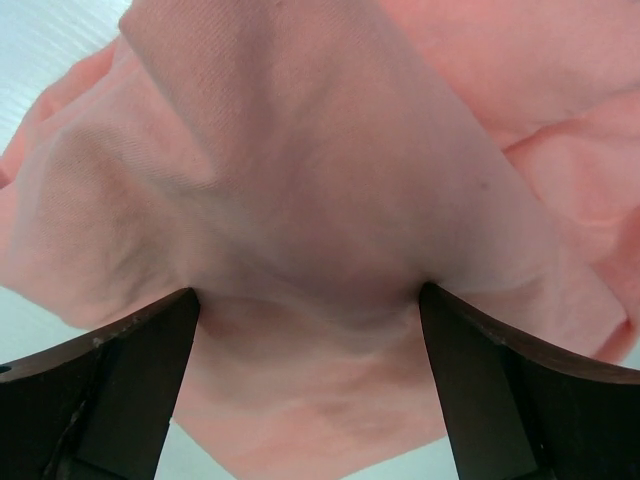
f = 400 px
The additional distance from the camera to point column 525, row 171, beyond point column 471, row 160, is 24 mm.
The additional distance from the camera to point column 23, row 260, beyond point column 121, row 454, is 49 mm.
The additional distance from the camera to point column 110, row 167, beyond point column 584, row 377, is 64 mm.
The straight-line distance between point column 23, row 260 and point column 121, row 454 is 89 mm.
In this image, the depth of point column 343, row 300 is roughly 144 mm.
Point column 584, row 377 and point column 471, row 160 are 83 mm apart.
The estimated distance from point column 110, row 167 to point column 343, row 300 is 90 mm.
